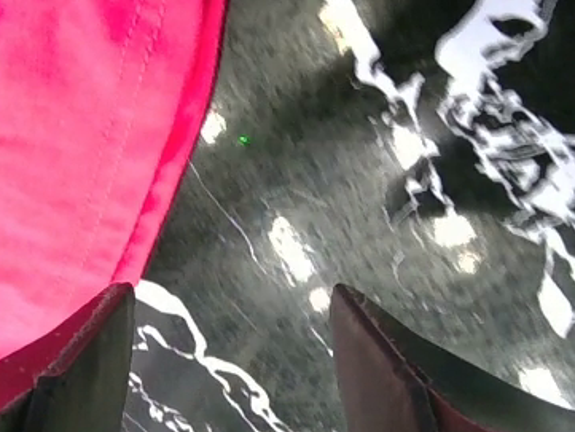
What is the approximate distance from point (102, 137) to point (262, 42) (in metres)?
0.061

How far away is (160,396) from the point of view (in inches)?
9.91

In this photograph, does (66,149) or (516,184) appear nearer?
(516,184)

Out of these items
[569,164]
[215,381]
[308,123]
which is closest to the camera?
[569,164]

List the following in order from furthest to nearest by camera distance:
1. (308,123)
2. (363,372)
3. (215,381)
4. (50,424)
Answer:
(215,381), (308,123), (363,372), (50,424)

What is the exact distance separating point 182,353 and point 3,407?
0.158 metres

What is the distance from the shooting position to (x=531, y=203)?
14.4cm

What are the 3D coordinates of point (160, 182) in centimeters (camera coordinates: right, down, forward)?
(-3.8, -1.0, 18.4)

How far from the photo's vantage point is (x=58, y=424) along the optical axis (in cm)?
8.5

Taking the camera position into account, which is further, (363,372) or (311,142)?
(311,142)

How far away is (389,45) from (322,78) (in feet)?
0.060

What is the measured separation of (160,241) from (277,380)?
63mm

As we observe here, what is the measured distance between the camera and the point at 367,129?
151 mm

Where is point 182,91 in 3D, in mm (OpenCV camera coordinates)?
(-27, -32, 160)

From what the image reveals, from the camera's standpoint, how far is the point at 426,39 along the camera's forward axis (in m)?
0.135

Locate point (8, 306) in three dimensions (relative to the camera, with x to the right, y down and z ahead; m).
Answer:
(-0.114, 0.037, 0.245)

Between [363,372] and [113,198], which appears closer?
[363,372]

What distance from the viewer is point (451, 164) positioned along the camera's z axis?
14.7cm

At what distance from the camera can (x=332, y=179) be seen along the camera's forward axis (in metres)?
0.163

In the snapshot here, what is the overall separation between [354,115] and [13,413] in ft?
0.340

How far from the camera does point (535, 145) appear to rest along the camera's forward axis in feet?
0.450

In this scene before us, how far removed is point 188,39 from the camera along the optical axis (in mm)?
152

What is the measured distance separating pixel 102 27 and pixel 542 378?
0.481 ft
